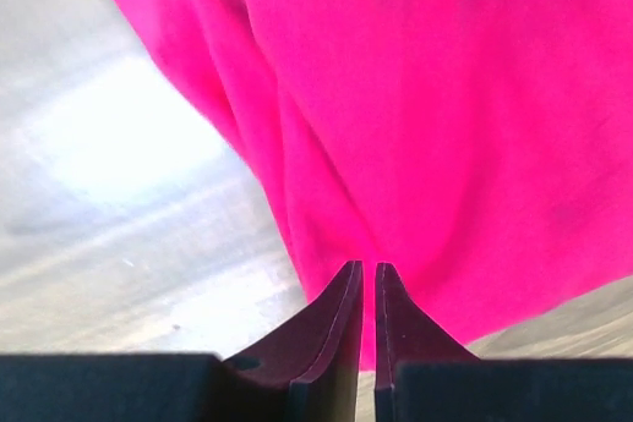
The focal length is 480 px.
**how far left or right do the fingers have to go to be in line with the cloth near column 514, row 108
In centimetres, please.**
5.5 right

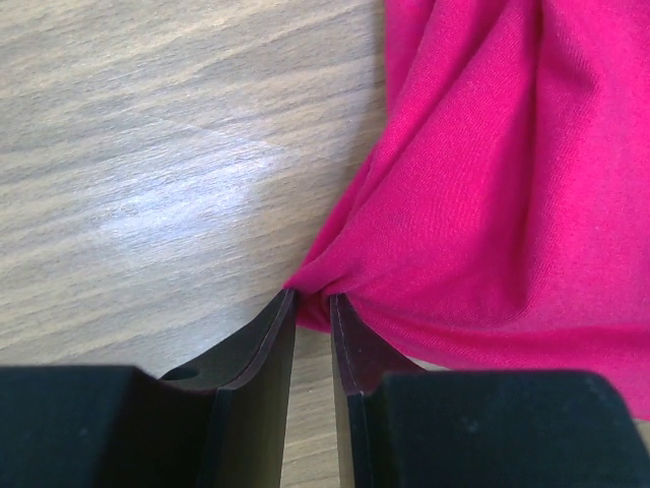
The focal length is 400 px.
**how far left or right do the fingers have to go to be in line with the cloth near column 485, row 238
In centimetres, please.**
6.0 right

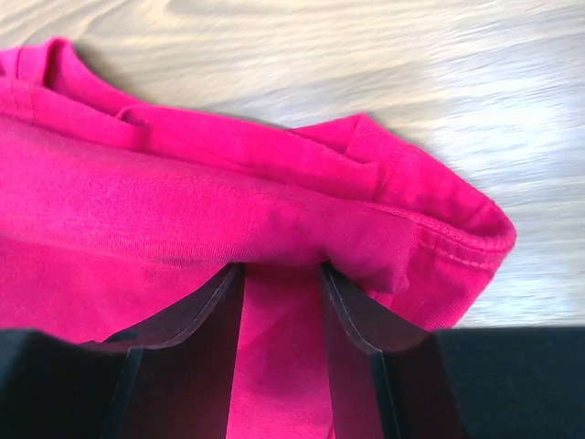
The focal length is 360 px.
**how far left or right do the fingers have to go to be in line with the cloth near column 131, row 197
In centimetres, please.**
5.4 left

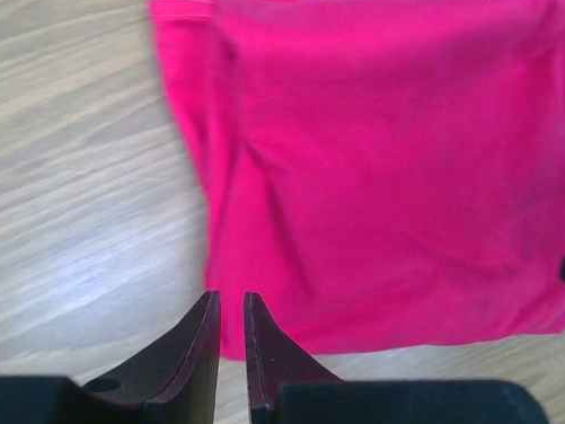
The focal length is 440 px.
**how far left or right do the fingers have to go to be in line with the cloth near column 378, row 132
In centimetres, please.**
7.5 right

